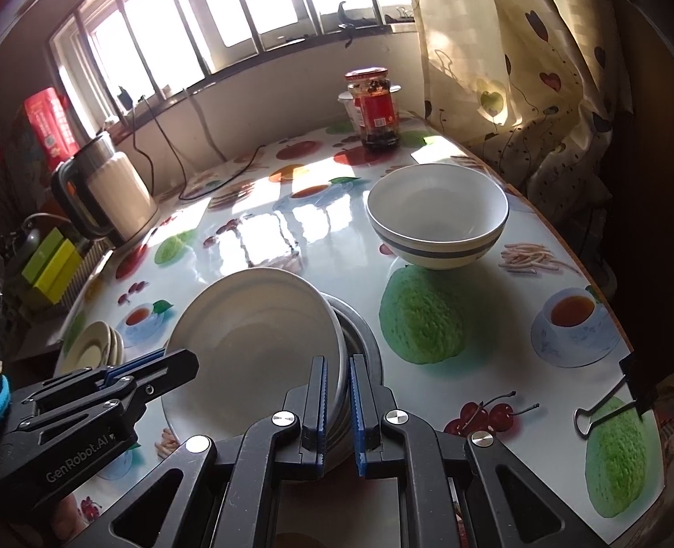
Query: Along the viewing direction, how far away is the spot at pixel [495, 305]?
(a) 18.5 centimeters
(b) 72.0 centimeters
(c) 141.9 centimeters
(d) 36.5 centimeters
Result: a
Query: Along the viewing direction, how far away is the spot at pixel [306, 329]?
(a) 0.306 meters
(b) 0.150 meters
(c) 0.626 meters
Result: b
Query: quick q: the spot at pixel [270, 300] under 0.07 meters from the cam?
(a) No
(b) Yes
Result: a
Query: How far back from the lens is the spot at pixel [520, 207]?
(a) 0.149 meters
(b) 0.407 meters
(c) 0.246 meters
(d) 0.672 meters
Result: c
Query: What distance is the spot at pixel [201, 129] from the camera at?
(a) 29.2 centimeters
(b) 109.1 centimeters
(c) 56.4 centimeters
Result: c
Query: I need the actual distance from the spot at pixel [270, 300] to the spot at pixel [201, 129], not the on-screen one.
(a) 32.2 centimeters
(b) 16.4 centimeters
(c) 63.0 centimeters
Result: c
